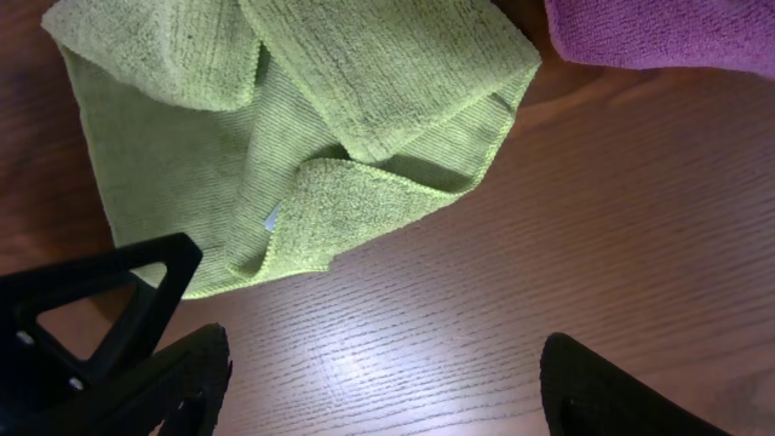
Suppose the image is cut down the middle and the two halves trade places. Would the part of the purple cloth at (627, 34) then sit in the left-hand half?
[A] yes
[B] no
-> A
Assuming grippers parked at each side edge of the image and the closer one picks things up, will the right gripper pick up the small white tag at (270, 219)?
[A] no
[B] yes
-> A
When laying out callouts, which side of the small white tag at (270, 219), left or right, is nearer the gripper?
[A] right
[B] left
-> A
